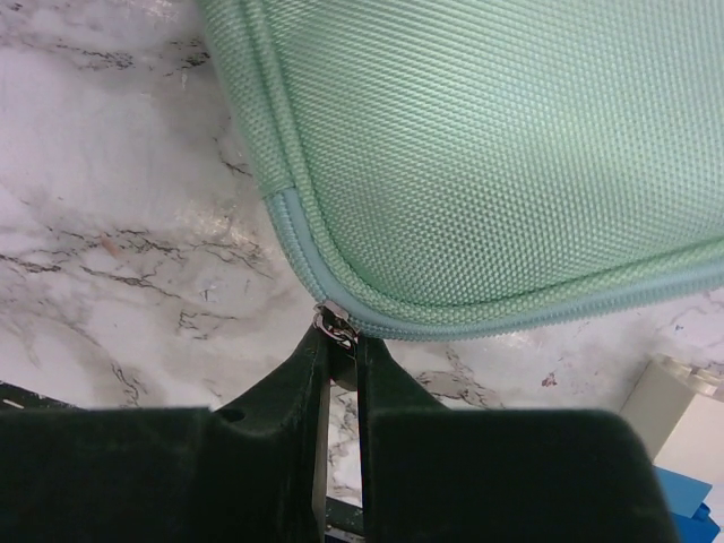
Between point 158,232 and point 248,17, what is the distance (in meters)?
0.124

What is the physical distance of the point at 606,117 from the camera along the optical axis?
10.3 cm

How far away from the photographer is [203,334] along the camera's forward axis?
0.708 feet

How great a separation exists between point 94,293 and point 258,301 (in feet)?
0.261

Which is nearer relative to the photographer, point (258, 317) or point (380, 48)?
point (380, 48)

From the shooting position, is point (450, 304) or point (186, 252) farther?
point (186, 252)

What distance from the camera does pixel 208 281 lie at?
8.20 inches

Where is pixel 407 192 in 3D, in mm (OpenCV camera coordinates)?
(10, -20, 109)

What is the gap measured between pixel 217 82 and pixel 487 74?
127 millimetres

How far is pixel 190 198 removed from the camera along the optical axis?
0.650ft

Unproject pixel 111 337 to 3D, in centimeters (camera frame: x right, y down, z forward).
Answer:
(-12.5, 3.1, 21.7)

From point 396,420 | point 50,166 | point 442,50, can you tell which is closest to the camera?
point 396,420

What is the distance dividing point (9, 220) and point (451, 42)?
8.35 inches

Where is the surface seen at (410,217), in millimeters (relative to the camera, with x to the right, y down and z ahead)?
(11, -14, 112)

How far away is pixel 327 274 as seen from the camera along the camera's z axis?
12.4cm

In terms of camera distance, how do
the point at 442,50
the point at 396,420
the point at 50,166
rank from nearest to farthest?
the point at 396,420, the point at 442,50, the point at 50,166

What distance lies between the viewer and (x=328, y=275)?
12.4cm

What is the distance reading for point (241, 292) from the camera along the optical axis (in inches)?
8.25

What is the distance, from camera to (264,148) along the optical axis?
0.116 meters

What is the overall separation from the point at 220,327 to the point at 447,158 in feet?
0.495

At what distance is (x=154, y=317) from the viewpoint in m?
0.214

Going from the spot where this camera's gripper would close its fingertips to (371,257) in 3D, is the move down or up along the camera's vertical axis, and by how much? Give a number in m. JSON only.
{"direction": "up", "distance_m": 0.024}

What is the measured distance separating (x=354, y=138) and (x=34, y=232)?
0.587 feet

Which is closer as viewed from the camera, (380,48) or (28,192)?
(380,48)

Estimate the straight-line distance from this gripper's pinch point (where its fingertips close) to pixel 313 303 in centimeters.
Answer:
6.4

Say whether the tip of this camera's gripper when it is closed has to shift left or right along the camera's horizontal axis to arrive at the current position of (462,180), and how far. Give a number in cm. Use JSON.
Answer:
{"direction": "right", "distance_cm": 2.9}

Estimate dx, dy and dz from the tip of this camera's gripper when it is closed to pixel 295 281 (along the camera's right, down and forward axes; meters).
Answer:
(-0.026, -0.016, 0.058)
